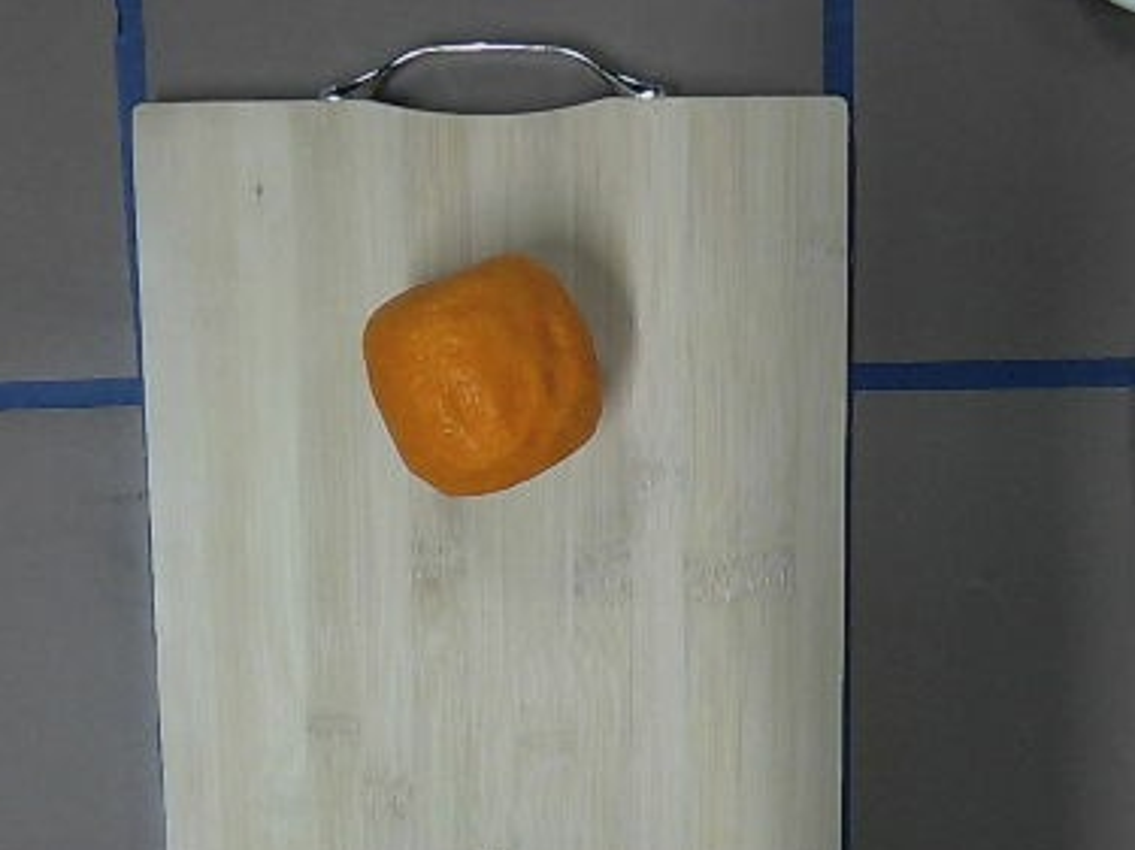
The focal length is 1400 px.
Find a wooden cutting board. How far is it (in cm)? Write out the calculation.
Position in the image: (522, 727)
Endpoints: (155, 565), (842, 565)
Size in pixels = 842 - 155 = 687 px
Actual size ≈ 23.9 cm
Distance from the camera = focal length · actual size / size in pixels = 1400 · 23.9 / 687 = 48.7 cm
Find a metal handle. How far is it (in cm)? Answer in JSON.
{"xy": [367, 86], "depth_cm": 47.2}
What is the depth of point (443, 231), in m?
0.472
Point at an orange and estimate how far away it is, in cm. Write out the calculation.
Position in the image: (482, 358)
Endpoints: (381, 416), (591, 339)
Size in pixels = √((591 - 381)² + (416 - 339)²) = 224 px
Actual size ≈ 7.0 cm
Distance from the camera = focal length · actual size / size in pixels = 1400 · 7.0 / 224 = 43.8 cm
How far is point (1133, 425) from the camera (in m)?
0.477
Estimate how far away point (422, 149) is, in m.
0.470
